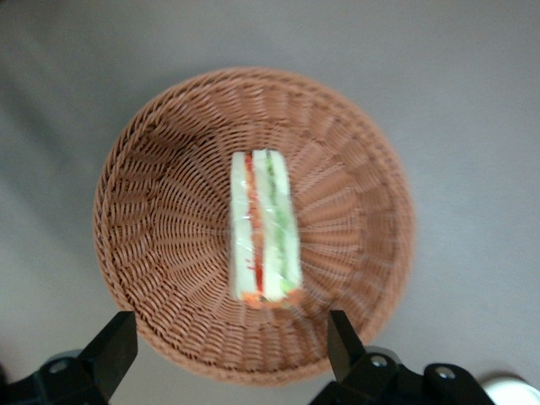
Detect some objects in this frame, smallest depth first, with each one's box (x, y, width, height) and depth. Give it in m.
wrapped sandwich: [230, 149, 72, 159], 0.224 m
brown wicker basket: [94, 68, 320, 318], 0.342 m

